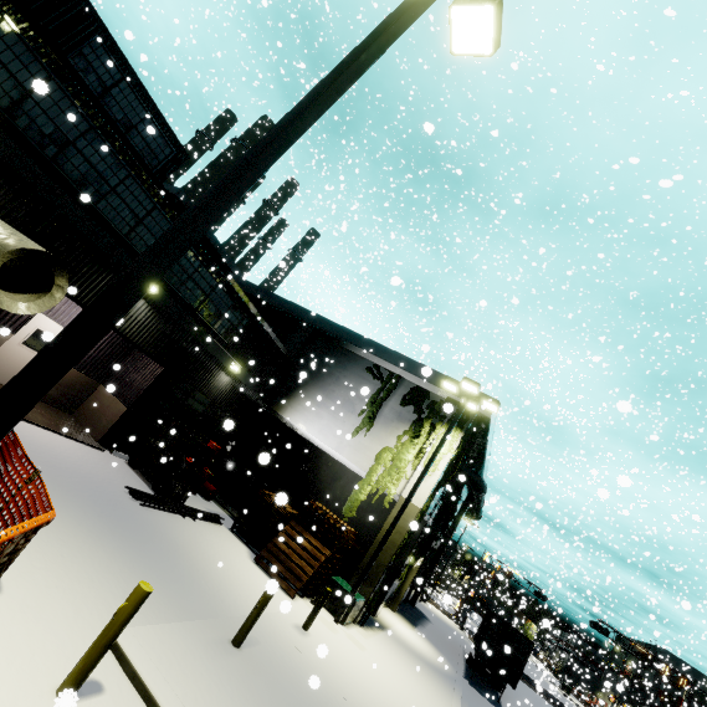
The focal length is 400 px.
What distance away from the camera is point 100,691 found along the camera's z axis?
4980mm

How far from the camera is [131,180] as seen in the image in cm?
1150

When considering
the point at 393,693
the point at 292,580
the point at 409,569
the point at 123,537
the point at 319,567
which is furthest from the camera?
the point at 409,569

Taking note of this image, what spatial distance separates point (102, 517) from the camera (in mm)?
9304

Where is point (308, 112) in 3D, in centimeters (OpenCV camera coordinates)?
(-44, -236, 381)

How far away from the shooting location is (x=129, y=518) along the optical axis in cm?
1031

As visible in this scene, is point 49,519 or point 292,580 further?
point 292,580

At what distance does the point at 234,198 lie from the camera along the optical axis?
353 centimetres

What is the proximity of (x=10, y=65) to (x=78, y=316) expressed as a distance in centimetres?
992

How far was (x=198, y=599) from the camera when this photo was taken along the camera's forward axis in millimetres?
8925

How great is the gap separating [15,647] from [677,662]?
97.5m

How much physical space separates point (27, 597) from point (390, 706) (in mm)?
9419

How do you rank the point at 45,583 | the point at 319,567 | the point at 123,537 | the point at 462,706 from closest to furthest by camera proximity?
the point at 45,583
the point at 123,537
the point at 319,567
the point at 462,706

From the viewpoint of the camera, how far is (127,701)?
513cm

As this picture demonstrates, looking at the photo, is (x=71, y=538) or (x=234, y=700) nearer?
(x=234, y=700)

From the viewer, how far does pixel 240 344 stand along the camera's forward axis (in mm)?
17888

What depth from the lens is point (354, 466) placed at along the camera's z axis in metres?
19.7

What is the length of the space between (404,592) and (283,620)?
51.9 ft

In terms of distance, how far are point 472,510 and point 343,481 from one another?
43.6 ft

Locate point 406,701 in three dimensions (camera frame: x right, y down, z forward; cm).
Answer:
(152, 998, 1176)

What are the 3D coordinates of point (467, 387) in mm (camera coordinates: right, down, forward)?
(4552, 1315, 16084)

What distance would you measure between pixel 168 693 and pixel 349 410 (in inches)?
596
